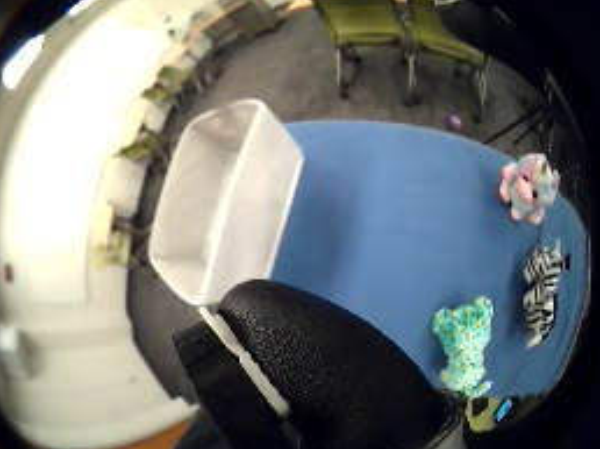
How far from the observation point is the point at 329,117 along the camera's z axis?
1.203 metres

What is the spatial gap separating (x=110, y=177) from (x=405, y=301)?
9.615 ft

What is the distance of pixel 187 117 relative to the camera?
191.3cm

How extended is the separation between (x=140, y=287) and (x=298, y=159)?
2.737 m

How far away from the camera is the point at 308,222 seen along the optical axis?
0.364 meters

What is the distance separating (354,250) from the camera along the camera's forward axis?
328 mm

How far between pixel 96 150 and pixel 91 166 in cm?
22.8

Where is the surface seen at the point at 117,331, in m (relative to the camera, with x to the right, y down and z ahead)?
(-2.691, 1.761, 1.568)

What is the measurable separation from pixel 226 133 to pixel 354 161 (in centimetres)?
27.6

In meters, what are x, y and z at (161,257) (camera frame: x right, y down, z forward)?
(-0.305, 0.077, 0.322)

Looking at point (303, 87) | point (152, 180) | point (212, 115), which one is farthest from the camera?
point (152, 180)

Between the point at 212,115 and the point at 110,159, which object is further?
the point at 110,159

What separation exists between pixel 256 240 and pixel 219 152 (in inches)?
10.91

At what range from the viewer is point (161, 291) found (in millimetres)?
1565

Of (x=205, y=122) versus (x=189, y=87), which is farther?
(x=189, y=87)

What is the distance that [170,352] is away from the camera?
1.407 meters

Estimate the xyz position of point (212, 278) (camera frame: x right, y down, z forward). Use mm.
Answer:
(-114, 74, 217)

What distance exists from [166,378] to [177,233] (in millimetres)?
2569

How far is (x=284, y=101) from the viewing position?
1.364m

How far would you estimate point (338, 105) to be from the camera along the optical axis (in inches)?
46.89

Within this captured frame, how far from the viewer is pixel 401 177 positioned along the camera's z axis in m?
0.319

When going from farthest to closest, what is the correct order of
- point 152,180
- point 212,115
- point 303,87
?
point 152,180
point 303,87
point 212,115
